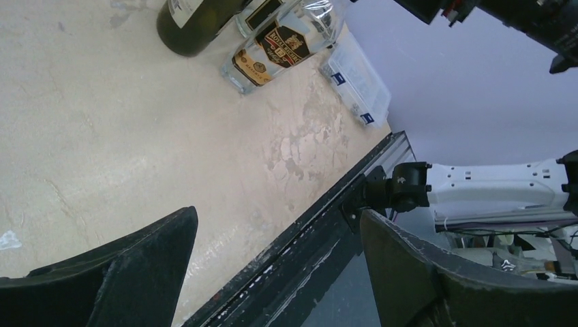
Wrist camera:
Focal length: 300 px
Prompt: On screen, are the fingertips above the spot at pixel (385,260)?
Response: yes

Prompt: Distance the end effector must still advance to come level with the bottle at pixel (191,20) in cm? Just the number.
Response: 29.0

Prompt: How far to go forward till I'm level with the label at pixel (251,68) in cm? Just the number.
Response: 30.8

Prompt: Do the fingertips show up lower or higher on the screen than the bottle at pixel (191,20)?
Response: lower

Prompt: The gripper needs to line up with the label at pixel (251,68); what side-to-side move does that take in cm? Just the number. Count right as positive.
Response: -5.2

